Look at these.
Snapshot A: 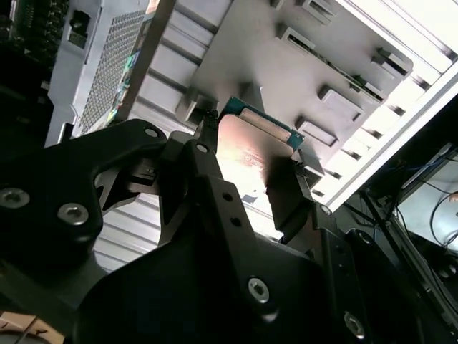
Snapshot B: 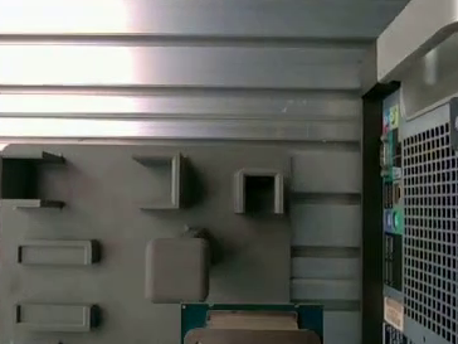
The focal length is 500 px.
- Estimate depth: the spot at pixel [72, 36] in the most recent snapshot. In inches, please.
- 15.2 in.
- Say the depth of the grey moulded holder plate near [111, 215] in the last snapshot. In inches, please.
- 14.6 in.
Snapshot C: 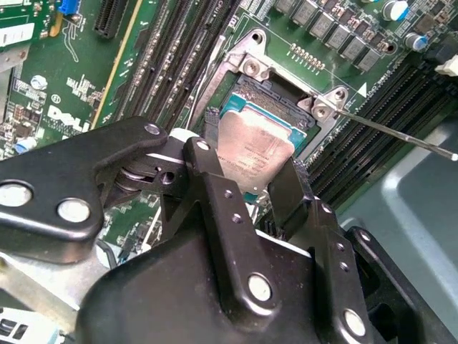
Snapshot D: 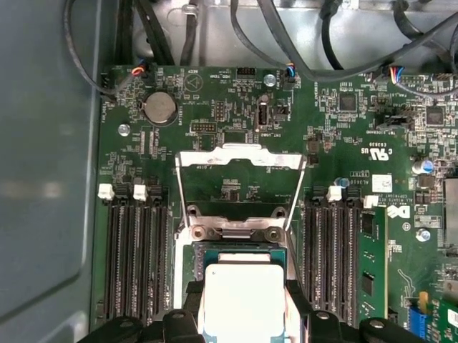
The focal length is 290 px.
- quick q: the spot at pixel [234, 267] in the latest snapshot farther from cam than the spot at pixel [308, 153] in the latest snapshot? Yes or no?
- No.
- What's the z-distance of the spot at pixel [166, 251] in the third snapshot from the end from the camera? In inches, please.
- 9.1 in.
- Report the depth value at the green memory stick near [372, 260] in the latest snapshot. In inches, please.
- 6.3 in.
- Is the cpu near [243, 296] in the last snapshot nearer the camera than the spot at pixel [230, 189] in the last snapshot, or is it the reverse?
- The cpu near [243, 296] in the last snapshot.
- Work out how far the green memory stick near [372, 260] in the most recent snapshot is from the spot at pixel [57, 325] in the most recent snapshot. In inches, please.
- 6.9 in.
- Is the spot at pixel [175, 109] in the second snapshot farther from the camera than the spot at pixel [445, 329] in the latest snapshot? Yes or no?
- Yes.
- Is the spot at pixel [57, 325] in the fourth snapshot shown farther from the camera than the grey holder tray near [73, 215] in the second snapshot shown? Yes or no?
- No.
